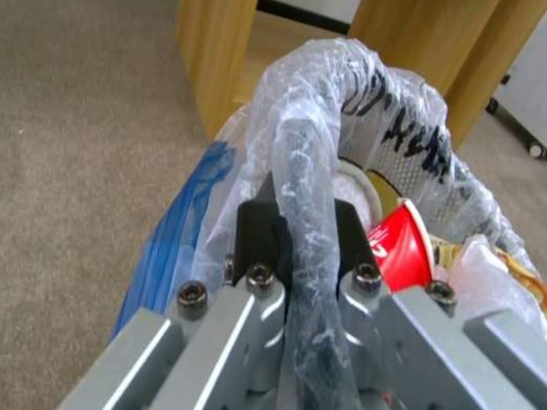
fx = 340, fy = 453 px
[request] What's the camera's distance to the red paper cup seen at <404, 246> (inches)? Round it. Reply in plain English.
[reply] The depth of the red paper cup seen at <404, 246> is 7 in.
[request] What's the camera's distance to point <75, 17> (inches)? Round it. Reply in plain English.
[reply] The depth of point <75, 17> is 29 in.
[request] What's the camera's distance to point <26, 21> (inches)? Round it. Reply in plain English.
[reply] The depth of point <26, 21> is 26 in.
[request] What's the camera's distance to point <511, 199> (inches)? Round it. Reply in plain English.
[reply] The depth of point <511, 199> is 42 in.
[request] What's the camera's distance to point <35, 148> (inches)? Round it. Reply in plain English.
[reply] The depth of point <35, 148> is 19 in.
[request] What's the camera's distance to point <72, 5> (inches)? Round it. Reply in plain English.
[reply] The depth of point <72, 5> is 30 in.
